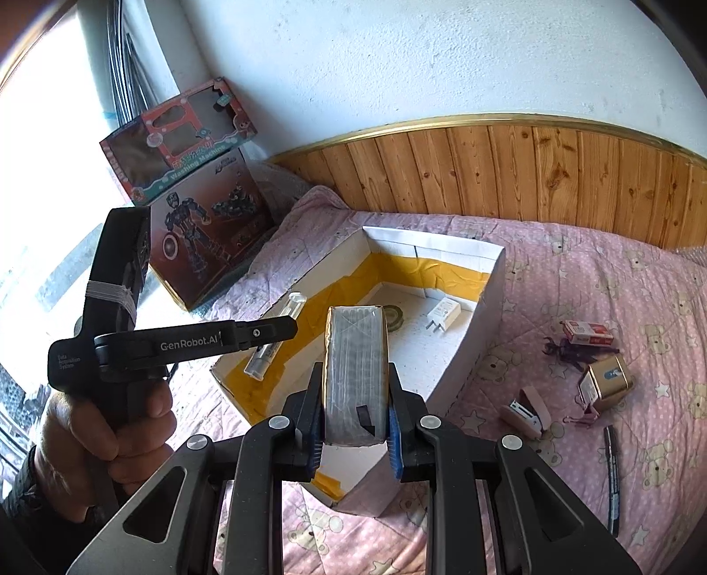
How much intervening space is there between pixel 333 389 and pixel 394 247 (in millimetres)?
329

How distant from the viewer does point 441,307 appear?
0.373 metres

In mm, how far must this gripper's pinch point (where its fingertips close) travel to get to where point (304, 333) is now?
263

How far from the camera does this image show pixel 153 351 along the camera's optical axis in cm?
10.3

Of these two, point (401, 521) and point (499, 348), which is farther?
point (499, 348)

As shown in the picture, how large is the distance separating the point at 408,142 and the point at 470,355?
1.639ft

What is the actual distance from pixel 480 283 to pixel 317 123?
1.996 ft

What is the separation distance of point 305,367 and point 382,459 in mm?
256

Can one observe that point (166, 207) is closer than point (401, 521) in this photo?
No

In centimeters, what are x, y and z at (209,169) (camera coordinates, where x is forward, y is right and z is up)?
(67.6, -44.0, 39.5)

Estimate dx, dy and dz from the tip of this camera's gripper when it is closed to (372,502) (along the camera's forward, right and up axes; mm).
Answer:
(50, 15, -132)

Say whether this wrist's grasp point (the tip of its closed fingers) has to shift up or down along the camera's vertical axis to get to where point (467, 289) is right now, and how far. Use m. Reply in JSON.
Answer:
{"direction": "up", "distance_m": 0.049}

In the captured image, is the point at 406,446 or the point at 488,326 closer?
the point at 406,446

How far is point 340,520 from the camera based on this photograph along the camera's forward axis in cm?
21.9

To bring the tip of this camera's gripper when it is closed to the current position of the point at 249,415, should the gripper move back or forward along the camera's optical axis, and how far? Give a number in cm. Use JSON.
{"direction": "forward", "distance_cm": 13.7}

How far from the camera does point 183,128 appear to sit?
1.945ft

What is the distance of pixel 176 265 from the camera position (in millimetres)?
653

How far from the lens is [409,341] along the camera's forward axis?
37.5cm

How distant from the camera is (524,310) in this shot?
0.338 m

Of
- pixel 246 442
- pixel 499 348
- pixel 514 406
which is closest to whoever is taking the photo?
pixel 246 442

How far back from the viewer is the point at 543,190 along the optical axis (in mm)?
417

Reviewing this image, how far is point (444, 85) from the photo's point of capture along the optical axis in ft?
1.277

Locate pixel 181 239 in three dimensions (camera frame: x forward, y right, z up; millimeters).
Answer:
(654, -492, 171)

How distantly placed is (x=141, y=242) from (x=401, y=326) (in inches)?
13.69

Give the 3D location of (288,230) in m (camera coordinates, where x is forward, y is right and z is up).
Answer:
(0.760, -0.190, 0.200)

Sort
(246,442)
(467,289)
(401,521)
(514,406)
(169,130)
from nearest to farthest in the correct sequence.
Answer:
(246,442) → (401,521) → (514,406) → (467,289) → (169,130)

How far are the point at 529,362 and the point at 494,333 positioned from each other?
6.2 cm
